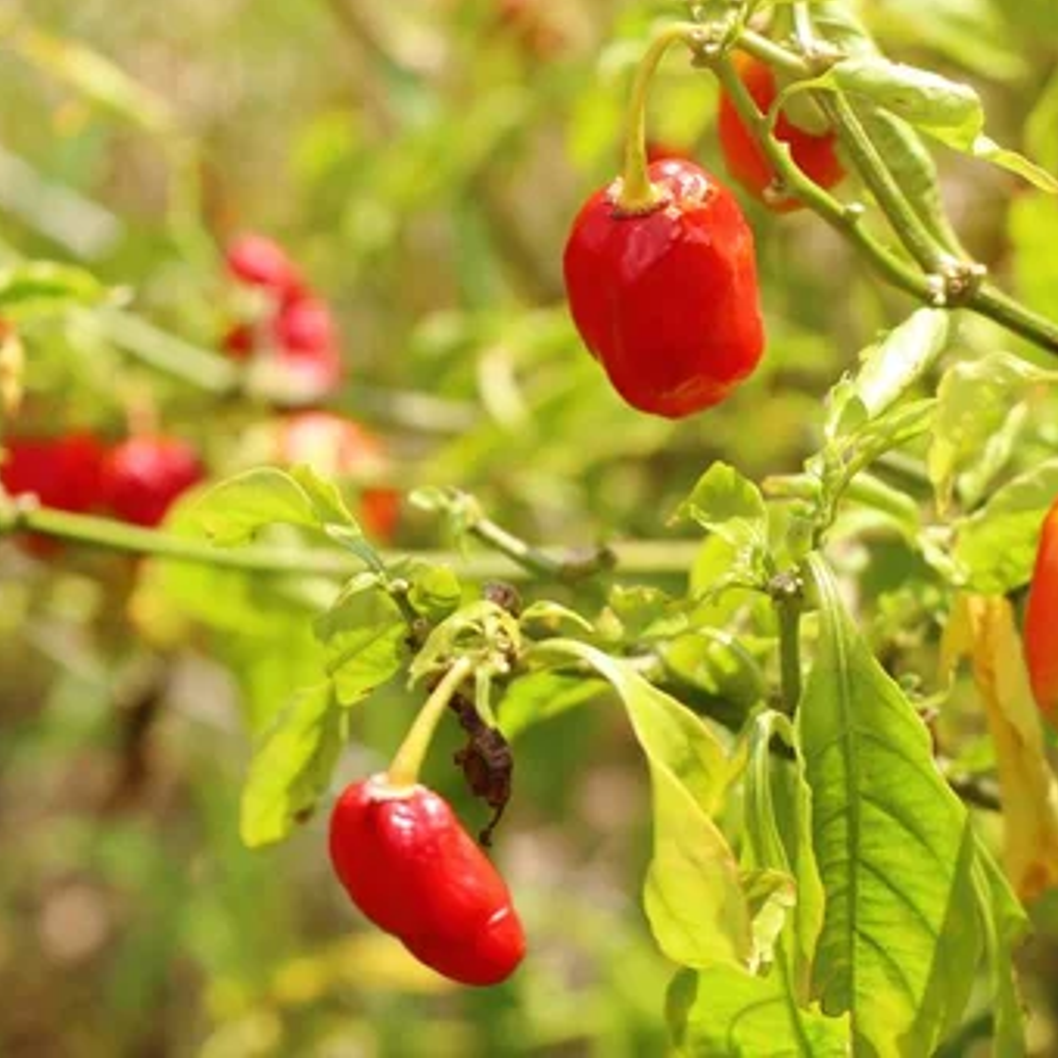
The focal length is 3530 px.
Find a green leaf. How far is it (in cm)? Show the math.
Pixel: (679, 823)
Endpoints: (614, 658), (723, 966)
Size in the image = √((723 - 614)² + (966 - 658)²) = 327 px
True size ≈ 3.7 cm
Distance from the camera = focal length · true size / size in the image = 3530 · 3.7 / 327 = 39.9 cm
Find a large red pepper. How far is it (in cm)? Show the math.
Pixel: (424, 866)
Endpoints: (387, 770), (477, 984)
Size in the image = √((477 - 387)² + (984 - 770)²) = 232 px
True size ≈ 2.8 cm
Distance from the camera = focal length · true size / size in the image = 3530 · 2.8 / 232 = 42.6 cm
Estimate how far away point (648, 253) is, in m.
0.431
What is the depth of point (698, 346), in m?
0.436
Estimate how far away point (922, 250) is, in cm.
44.3
